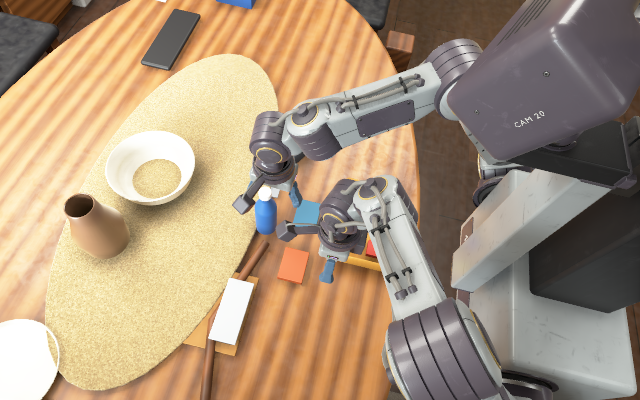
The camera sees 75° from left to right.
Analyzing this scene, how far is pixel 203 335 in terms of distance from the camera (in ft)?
2.995

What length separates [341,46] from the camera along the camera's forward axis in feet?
4.642

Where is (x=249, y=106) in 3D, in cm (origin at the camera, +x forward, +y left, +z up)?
(123.5, 20.7, 27.4)

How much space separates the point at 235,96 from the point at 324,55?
343 mm

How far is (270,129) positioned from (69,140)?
0.816 m

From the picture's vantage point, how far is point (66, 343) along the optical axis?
876 mm

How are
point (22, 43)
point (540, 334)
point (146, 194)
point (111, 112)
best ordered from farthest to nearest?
point (22, 43) > point (111, 112) > point (146, 194) > point (540, 334)

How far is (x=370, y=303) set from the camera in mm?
990

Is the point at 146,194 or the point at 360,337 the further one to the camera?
the point at 146,194

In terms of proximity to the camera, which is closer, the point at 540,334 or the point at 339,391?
the point at 540,334

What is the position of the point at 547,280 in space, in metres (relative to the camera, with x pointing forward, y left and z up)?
(0.516, -0.279, -0.099)

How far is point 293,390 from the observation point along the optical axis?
2.898 feet

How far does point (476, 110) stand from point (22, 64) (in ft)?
6.383

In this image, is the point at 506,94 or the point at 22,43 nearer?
the point at 506,94

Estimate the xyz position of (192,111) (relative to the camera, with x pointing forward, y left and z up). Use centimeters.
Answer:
(120.6, 36.5, 25.4)

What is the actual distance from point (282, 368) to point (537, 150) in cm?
72.6

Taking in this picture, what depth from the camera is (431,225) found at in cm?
200.3

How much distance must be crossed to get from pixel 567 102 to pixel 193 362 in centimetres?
86.2

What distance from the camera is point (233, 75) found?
50.74 inches

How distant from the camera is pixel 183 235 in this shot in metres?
1.018

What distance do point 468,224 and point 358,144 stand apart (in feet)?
1.688

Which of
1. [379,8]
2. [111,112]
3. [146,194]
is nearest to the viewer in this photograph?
[146,194]

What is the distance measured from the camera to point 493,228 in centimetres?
54.0
